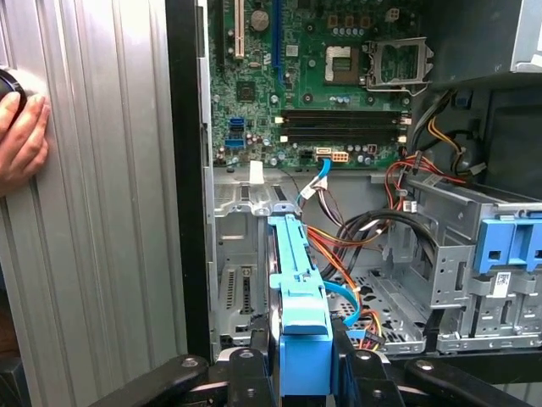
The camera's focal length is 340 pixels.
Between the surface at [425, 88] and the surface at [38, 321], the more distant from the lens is the surface at [38, 321].
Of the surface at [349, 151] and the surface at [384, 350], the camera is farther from the surface at [349, 151].
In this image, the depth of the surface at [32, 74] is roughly 37.3 centimeters.
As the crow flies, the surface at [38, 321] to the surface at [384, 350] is 43.6 centimeters.
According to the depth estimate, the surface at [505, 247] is 28.2 centimeters from the camera.
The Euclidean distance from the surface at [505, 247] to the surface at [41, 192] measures 49.7 centimeters.
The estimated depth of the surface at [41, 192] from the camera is 40.3 centimeters.
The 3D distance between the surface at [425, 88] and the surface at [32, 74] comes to 44.3 centimeters.
